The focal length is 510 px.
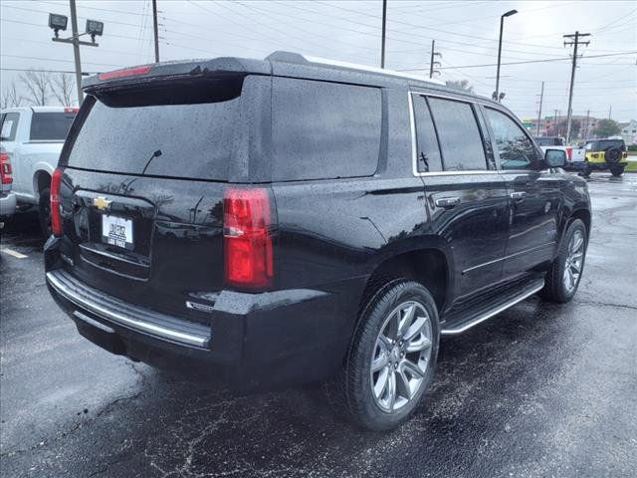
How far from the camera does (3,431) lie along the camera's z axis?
9.30 feet

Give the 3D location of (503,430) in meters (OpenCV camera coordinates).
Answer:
(1.02, 1.06, 2.82)

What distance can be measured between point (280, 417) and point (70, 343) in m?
2.06

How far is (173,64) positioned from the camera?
236 cm

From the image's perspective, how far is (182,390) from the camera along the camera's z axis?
328cm

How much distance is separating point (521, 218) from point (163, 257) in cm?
274

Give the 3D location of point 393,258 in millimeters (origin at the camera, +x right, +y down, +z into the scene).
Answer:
(411, 106, 2797)

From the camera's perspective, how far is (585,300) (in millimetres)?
5188

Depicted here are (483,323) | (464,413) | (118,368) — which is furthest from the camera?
(483,323)

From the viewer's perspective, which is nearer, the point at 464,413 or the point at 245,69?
the point at 245,69

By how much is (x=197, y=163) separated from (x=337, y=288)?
0.85m

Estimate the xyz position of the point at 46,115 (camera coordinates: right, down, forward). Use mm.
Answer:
(-4493, -2045, 8445)

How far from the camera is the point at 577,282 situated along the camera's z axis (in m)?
5.20

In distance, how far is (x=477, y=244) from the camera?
3367 mm

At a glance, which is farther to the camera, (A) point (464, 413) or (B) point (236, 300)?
(A) point (464, 413)

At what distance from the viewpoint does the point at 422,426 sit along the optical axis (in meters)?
2.88

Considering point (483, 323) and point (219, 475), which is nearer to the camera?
point (219, 475)

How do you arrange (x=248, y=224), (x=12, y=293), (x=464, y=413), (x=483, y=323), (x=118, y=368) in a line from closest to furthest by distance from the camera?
(x=248, y=224) → (x=464, y=413) → (x=118, y=368) → (x=483, y=323) → (x=12, y=293)

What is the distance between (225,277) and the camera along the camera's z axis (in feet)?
7.04

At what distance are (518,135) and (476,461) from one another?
107 inches

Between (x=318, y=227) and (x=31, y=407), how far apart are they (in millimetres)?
2187

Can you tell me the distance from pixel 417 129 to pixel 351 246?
1.00 metres

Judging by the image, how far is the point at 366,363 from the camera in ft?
8.38
